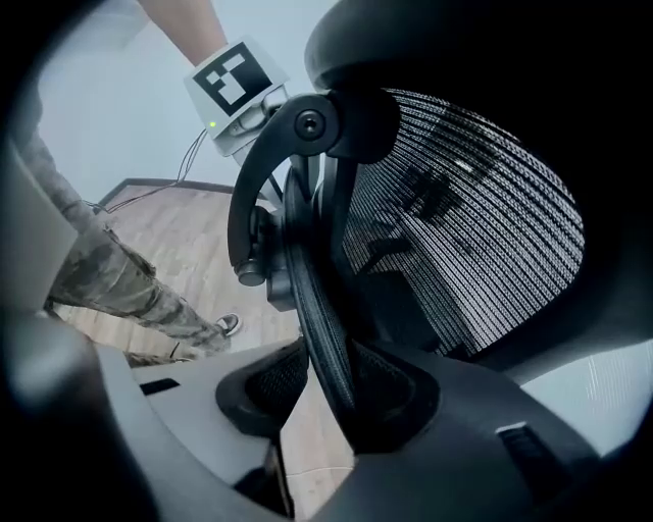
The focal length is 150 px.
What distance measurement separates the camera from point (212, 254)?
0.99 metres

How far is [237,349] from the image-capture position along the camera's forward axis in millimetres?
709

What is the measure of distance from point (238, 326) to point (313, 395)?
1.884ft

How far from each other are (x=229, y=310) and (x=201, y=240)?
0.66m

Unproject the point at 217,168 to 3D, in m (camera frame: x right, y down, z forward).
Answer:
(-1.170, -0.982, 1.290)

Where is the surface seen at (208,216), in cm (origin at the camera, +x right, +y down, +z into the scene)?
(-110.4, -41.0, 119.2)

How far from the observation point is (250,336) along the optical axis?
77.6cm

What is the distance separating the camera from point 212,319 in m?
0.74

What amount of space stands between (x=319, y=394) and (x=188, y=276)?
43.10 inches

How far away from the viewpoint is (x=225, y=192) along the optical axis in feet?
4.85

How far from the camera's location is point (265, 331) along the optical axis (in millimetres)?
829

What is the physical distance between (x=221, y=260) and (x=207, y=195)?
0.97 metres

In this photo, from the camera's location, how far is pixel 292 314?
96.2 centimetres

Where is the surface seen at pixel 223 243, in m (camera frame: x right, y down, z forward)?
(-0.829, -0.141, 1.092)

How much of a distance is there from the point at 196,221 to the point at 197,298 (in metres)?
0.77

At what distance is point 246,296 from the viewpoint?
91.7 cm

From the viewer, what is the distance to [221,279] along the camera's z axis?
91.2 centimetres
